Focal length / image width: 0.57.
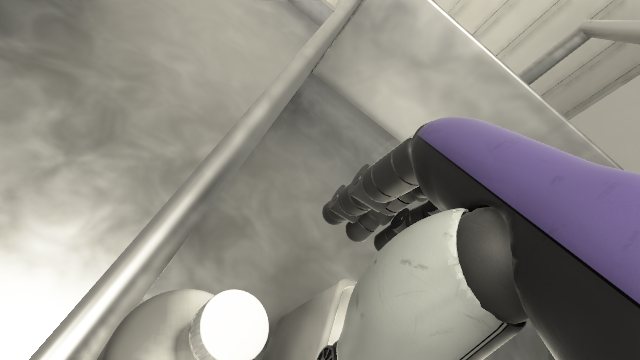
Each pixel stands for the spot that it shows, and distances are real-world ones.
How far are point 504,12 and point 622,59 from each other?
1.986 feet

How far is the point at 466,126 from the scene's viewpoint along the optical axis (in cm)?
17.2

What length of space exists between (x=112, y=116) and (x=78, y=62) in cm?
8.9

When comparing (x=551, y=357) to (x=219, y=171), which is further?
(x=551, y=357)

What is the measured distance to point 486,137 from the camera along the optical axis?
0.152m

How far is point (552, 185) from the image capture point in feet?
0.357

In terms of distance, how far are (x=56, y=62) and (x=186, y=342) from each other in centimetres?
42.7

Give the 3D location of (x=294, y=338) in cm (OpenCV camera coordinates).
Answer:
(-2.4, 15.0, 35.3)

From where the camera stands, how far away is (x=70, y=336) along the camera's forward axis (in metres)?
0.131

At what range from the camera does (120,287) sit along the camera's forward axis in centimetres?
14.7

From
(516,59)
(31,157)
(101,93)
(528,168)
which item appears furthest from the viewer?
(516,59)

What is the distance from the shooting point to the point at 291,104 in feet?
2.161

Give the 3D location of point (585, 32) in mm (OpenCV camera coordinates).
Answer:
(498, -277, 700)

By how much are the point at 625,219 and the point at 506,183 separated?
38mm

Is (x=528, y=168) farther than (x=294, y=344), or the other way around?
(x=294, y=344)

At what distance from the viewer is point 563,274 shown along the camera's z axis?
3.59 inches

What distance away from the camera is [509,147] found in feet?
0.451

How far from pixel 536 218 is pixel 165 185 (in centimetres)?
42.1

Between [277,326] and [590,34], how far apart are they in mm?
747

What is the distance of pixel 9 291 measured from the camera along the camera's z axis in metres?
0.318

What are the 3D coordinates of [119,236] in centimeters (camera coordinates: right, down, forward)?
(-20.9, 5.9, 38.9)

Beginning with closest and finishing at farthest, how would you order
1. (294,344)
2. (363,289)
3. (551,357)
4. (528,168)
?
(528,168) < (363,289) < (294,344) < (551,357)

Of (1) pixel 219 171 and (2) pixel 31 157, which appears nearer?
(1) pixel 219 171
